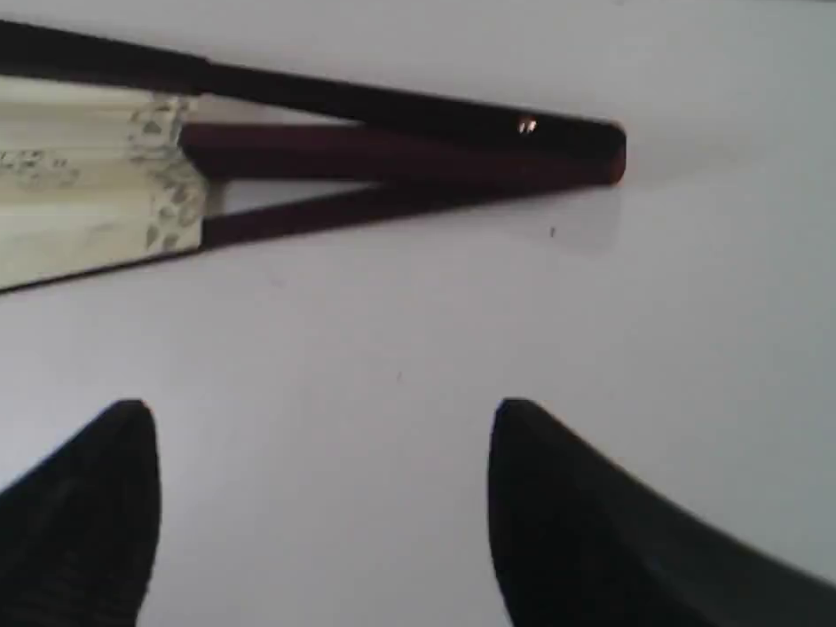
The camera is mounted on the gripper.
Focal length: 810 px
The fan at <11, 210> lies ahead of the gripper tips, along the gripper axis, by 19.0 centimetres.
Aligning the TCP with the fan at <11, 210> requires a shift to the left.
